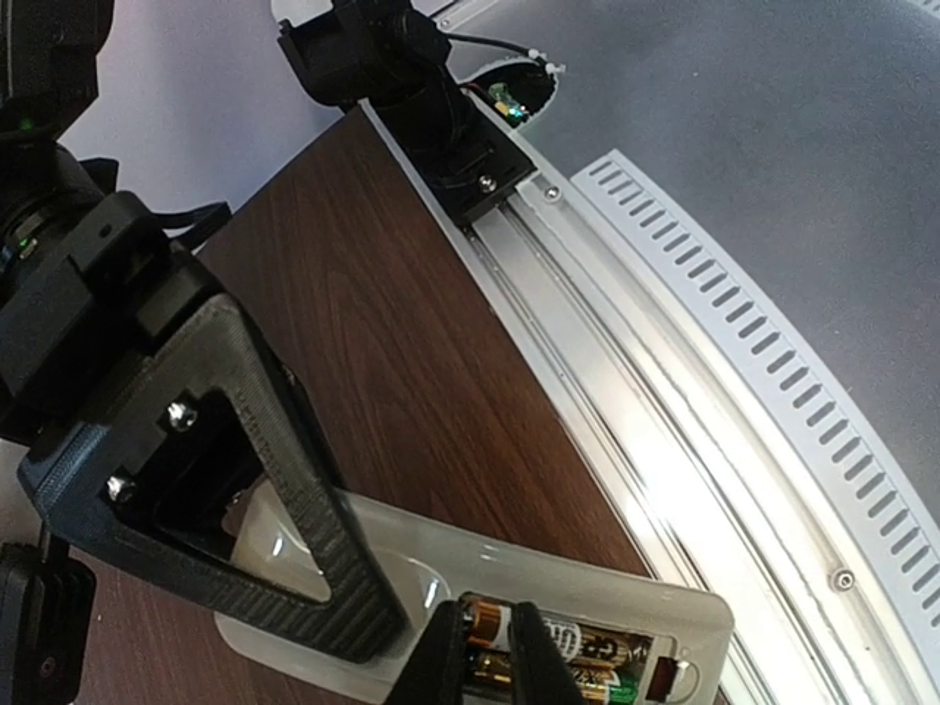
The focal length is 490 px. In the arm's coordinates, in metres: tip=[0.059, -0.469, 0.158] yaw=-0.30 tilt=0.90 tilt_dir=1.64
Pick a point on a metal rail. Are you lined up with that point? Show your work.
Metal rail: pixel (691, 500)
Where the gripper would land, going straight down: (487, 623)
Offset right in the image ≈ 0.038 m
Offset up in the image ≈ 0.038 m
Image right, in the arm's axes = (cos(yaw), sin(yaw)) = (cos(-0.30), sin(-0.30)) = (0.955, -0.296)
Image up, in the arm's axes = (-sin(yaw), cos(yaw)) = (0.296, 0.955)
Move = offset right · image right + offset up · image up = 0.038 · (0.955, -0.296) + 0.038 · (0.296, 0.955) = (0.048, 0.025) m
New position = tip + move = (0.059, -0.469) + (0.048, 0.025) = (0.107, -0.444) m
Distance to move = √(0.048² + 0.025²) = 0.054 m
Lined up (within 0.02 m)? 0.054 ≥ 0.02, so no
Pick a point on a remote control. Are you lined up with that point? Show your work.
Remote control: pixel (588, 592)
Where the gripper would land, going straight down: (487, 623)
Offset right in the image ≈ 0.018 m
Offset up in the image ≈ 0.006 m
Image right, in the arm's axes = (cos(yaw), sin(yaw)) = (cos(-0.30), sin(-0.30)) = (0.955, -0.296)
Image up, in the arm's axes = (-sin(yaw), cos(yaw)) = (0.296, 0.955)
Move = offset right · image right + offset up · image up = 0.018 · (0.955, -0.296) + 0.006 · (0.296, 0.955) = (0.019, 0.000) m
New position = tip + move = (0.059, -0.469) + (0.019, 0.000) = (0.078, -0.469) m
Distance to move = √(0.019² + 0.000²) = 0.019 m
Lined up (within 0.02 m)? 0.019 < 0.02, so yes
